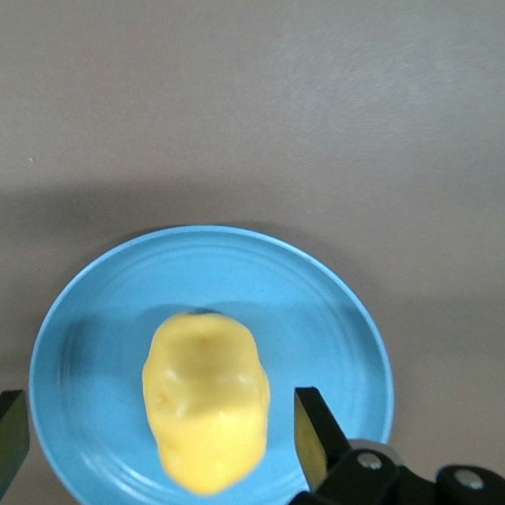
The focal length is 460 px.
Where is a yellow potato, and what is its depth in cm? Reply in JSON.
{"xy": [205, 386], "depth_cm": 20.1}
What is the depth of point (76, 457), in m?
0.264
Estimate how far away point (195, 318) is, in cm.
21.8
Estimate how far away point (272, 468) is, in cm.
26.1
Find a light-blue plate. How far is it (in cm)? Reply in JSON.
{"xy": [318, 338], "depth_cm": 24.0}
